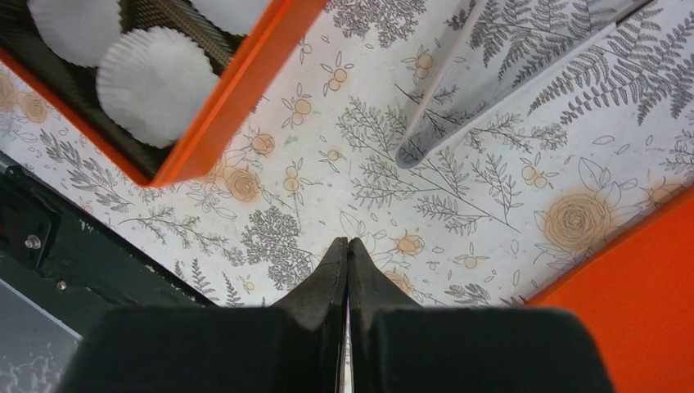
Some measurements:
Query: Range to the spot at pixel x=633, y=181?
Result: about 23.3 cm
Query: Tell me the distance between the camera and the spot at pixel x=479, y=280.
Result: about 27.0 cm
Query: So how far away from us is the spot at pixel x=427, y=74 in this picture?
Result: about 24.6 cm
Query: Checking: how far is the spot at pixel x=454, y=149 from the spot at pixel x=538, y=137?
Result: about 5.6 cm
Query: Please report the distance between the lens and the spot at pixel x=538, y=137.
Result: about 24.0 cm
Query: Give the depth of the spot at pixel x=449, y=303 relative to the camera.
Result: about 27.7 cm
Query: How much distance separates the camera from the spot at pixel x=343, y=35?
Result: about 25.2 cm
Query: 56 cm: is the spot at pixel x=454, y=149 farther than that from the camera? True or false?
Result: false
